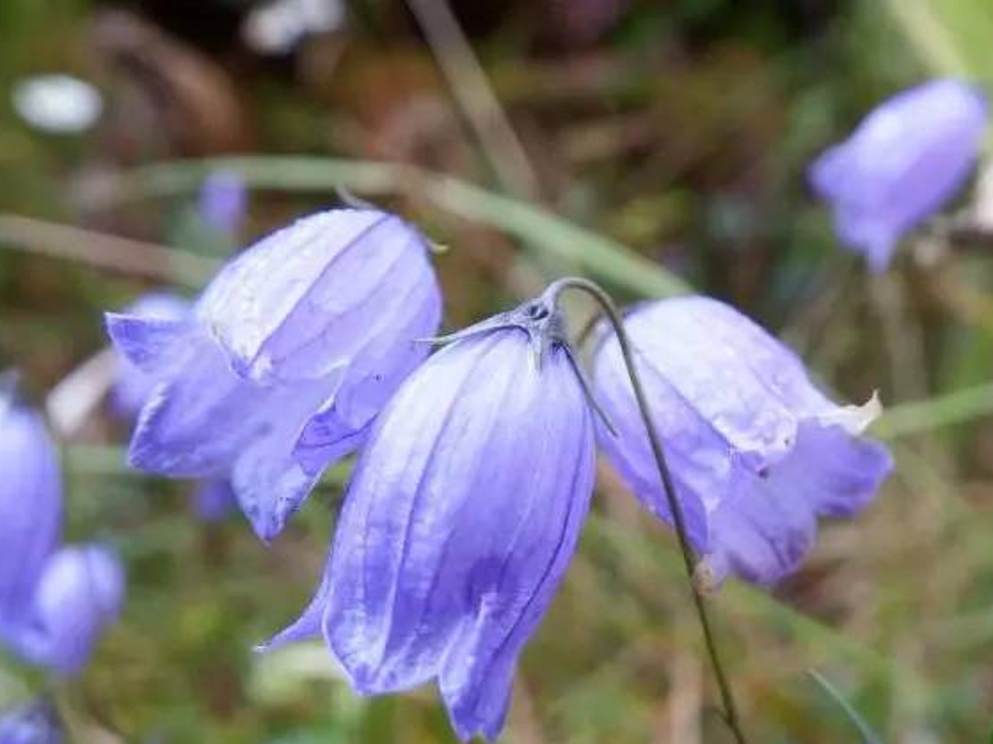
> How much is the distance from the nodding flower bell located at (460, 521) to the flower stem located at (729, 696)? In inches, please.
0.7 inches
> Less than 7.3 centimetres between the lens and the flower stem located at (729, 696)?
no
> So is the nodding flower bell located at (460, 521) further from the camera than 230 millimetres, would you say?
no
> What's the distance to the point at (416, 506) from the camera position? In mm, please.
136 millimetres
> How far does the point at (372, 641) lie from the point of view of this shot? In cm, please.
13.7 centimetres
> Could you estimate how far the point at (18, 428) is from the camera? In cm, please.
19.0 centimetres
